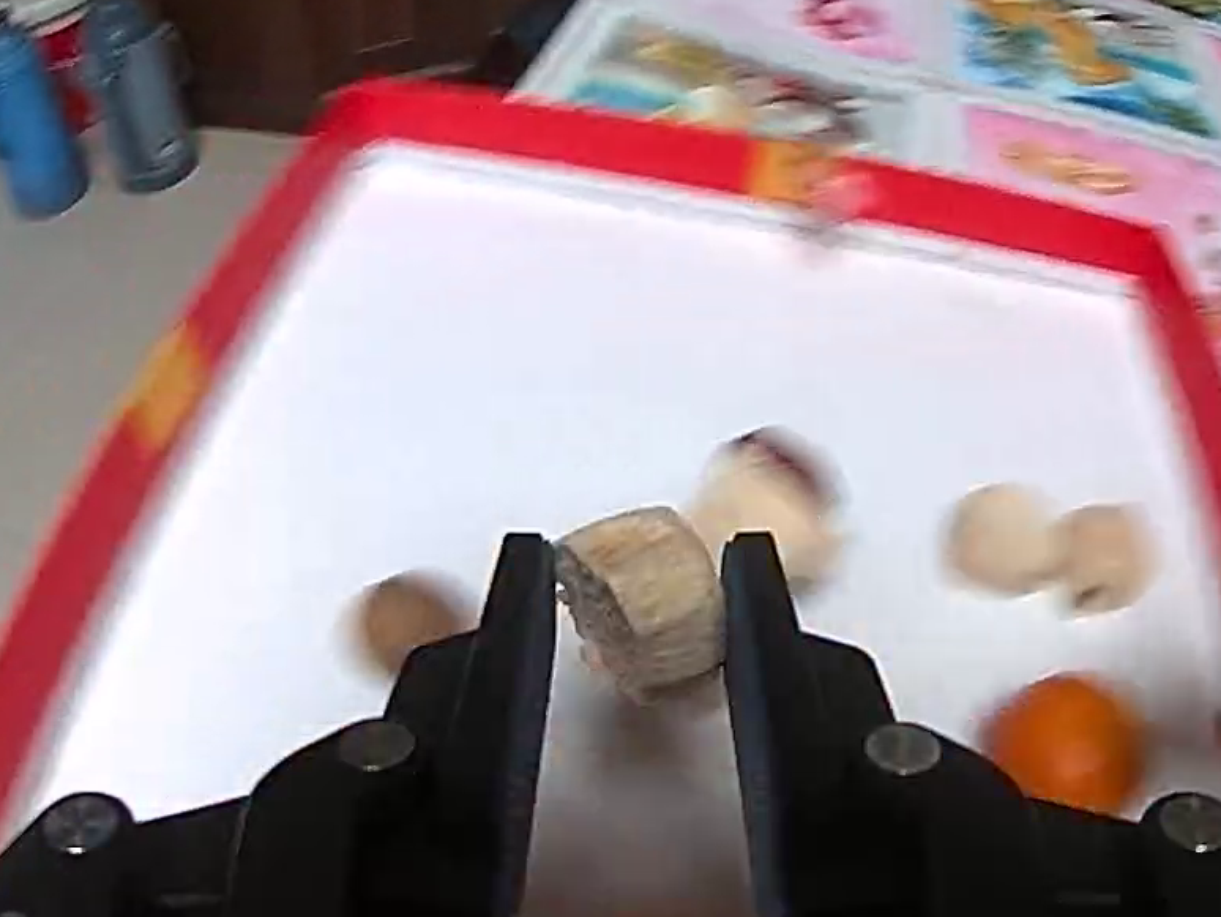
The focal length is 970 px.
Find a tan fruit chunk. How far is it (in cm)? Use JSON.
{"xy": [641, 605], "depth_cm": 11.3}
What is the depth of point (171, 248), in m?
1.37
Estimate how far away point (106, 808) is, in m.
0.07
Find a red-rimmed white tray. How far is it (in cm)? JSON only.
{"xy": [974, 215], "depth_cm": 27.2}
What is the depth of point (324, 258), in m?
0.26
